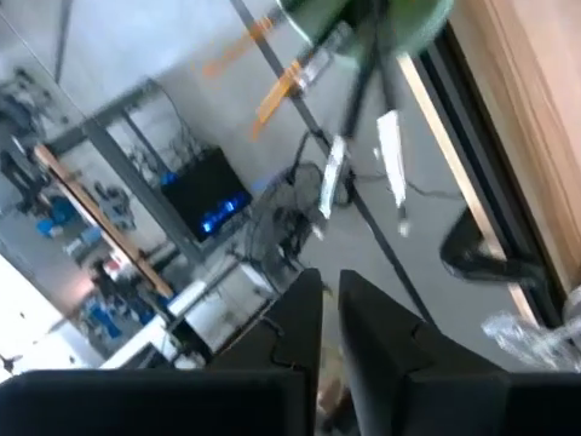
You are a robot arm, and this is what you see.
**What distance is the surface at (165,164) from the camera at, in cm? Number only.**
262.0

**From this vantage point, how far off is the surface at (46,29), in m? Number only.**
3.136

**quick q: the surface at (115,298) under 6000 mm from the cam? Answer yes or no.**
yes

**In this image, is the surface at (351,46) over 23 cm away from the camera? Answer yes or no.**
no

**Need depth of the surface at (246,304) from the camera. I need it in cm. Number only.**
361.5

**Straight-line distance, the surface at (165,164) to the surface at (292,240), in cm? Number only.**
126.3

